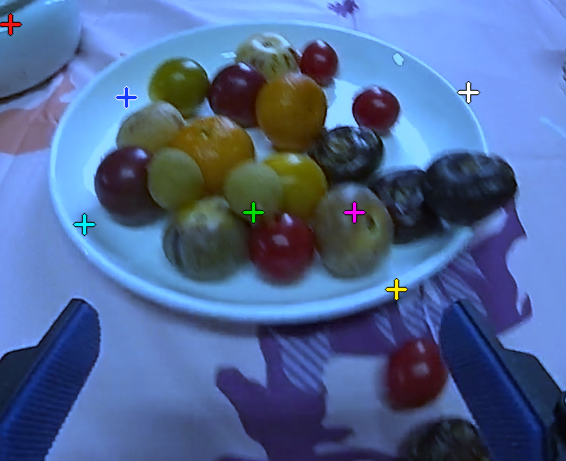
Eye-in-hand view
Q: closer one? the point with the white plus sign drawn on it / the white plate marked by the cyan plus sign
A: the white plate marked by the cyan plus sign
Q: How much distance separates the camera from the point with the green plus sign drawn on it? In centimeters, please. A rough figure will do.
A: about 20 centimeters
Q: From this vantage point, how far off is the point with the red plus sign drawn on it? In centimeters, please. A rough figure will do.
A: about 29 centimeters
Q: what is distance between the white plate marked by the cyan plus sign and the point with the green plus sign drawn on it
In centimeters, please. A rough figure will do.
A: about 9 centimeters
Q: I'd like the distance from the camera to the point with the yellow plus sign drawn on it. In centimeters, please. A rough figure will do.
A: about 19 centimeters
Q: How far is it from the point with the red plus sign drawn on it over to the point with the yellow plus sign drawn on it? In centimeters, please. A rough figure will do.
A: about 32 centimeters
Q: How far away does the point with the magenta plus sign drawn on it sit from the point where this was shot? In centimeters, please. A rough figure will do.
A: about 21 centimeters
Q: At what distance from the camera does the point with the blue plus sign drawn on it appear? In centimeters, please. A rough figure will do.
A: about 30 centimeters
